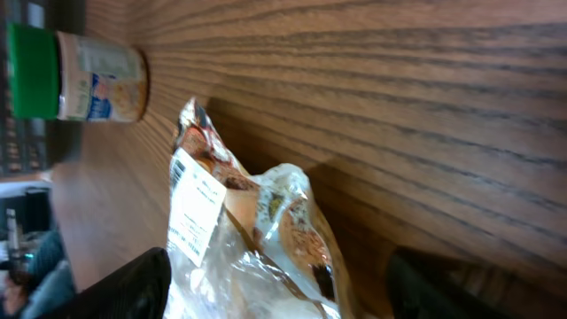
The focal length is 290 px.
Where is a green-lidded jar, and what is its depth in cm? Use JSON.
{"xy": [77, 74], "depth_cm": 20.3}
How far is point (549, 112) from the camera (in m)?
0.070
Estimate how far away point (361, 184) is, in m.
0.106
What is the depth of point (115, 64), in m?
0.218
